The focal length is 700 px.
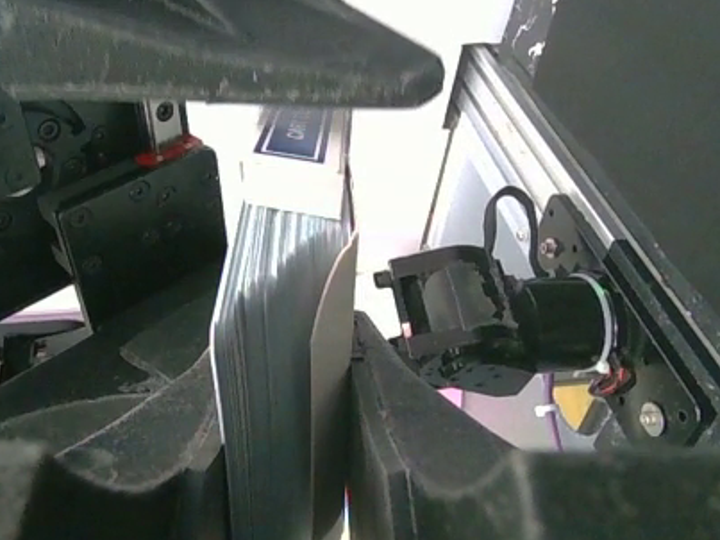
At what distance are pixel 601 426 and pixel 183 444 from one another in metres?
0.470

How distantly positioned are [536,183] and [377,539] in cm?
51.3

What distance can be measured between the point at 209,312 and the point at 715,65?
31.1cm

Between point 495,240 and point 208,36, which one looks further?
point 495,240

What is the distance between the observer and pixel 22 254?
183mm

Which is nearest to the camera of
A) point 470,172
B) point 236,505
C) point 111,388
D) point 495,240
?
point 236,505

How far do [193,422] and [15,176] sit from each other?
0.327 ft

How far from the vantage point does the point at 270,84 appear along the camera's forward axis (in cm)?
11.7

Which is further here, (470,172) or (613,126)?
(470,172)

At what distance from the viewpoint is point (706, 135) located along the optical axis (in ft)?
1.239

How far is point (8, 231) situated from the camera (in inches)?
6.97

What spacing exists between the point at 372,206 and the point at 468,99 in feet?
0.555

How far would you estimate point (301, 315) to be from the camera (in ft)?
0.333

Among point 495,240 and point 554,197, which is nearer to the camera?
point 554,197

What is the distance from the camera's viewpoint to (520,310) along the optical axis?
1.440ft

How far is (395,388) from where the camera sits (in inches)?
3.93

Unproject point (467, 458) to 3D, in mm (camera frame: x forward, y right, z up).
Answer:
(75, 11, -20)

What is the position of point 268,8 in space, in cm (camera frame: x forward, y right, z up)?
(13.3, -1.8, 5.1)

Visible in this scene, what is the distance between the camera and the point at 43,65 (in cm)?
11.4

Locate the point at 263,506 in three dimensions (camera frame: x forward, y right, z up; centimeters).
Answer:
(9.8, -1.3, -3.3)

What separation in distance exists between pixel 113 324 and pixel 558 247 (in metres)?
0.393

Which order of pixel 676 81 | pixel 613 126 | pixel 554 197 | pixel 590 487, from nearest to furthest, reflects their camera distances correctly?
1. pixel 590 487
2. pixel 676 81
3. pixel 613 126
4. pixel 554 197

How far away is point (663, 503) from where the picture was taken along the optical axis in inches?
1.32
